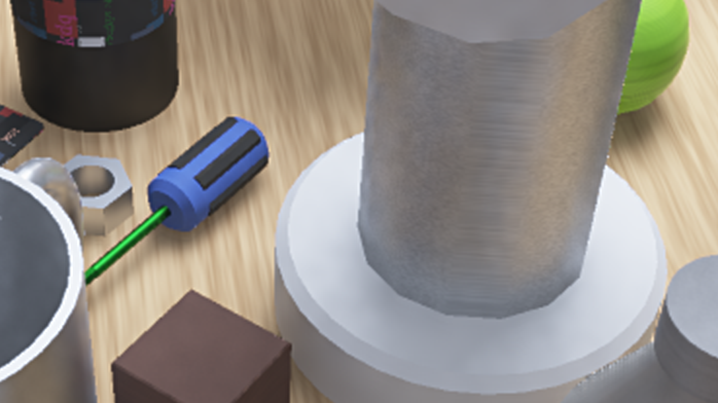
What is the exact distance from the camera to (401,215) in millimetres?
461

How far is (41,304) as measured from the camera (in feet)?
1.444

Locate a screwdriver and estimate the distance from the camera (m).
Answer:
(195, 183), 0.534 m

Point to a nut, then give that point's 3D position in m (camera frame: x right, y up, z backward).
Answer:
(109, 189), at (-0.089, 0.004, -0.555)

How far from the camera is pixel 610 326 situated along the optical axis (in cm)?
47.7

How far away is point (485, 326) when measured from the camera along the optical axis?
474 millimetres

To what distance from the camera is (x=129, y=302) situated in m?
0.521

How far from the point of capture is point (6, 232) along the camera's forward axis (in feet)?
1.404
